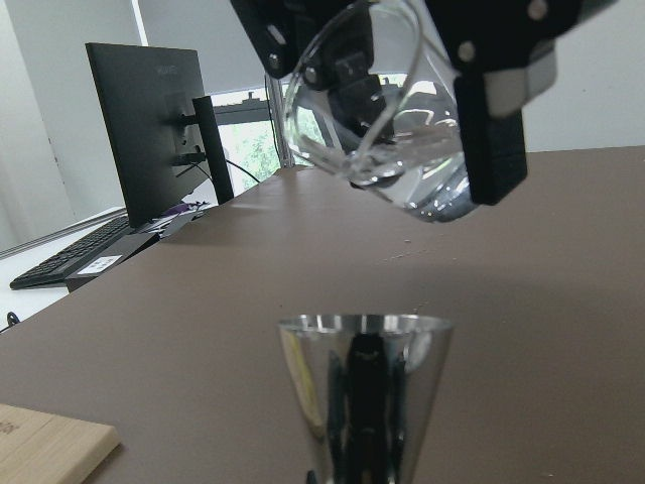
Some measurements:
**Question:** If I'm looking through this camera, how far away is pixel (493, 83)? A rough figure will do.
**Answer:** Maybe 0.20 m.

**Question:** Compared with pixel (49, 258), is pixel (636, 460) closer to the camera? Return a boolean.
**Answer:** true

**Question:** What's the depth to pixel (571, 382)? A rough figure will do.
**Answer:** The camera is 0.37 m from pixel (571, 382).

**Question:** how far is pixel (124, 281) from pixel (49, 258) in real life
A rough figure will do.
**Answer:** Roughly 0.54 m.

